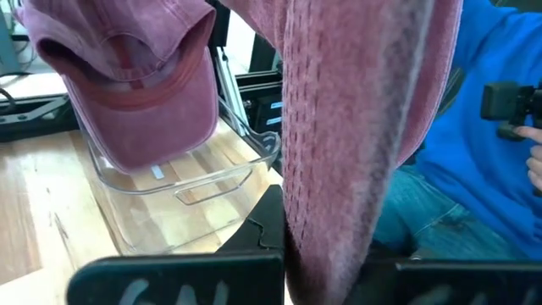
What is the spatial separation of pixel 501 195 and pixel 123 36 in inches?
31.55

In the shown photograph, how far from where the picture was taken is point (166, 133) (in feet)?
1.145

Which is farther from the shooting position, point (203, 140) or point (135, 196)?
point (203, 140)

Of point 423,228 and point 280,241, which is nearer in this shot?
point 280,241

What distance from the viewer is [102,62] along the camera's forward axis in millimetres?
310

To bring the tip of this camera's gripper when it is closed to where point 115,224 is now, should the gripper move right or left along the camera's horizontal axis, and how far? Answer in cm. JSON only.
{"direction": "left", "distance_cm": 17.9}

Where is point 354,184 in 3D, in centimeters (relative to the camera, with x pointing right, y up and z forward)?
(1.5, -0.5, 5.1)

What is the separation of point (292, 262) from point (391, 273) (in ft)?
0.133

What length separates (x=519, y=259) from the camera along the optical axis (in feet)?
1.997

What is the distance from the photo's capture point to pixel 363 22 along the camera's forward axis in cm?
4.3

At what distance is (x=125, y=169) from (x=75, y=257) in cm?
9.8

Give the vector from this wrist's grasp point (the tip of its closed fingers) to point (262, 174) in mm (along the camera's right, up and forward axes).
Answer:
(-25, -10, 299)

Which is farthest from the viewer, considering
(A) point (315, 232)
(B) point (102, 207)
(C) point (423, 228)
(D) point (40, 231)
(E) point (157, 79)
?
(C) point (423, 228)

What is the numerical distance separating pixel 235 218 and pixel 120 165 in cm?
14.3

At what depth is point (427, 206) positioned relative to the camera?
0.714 m

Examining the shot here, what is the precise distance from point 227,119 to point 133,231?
0.251 m

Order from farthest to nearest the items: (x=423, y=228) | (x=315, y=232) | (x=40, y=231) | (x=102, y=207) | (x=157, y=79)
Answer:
(x=423, y=228) → (x=157, y=79) → (x=102, y=207) → (x=40, y=231) → (x=315, y=232)

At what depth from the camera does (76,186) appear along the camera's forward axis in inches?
12.55

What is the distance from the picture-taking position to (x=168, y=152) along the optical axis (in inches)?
13.96

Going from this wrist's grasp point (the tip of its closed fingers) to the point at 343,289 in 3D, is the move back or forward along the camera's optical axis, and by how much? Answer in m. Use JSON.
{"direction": "back", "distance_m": 0.057}

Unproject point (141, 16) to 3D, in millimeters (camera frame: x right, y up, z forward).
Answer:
(-157, 165, 325)

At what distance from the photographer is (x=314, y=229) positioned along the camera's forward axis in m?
0.061

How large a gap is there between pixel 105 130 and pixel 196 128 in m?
0.108

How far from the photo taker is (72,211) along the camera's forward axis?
0.959 feet

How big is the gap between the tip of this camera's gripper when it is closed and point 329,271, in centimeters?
5.1

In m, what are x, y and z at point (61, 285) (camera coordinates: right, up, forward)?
(-0.184, -0.113, 0.236)
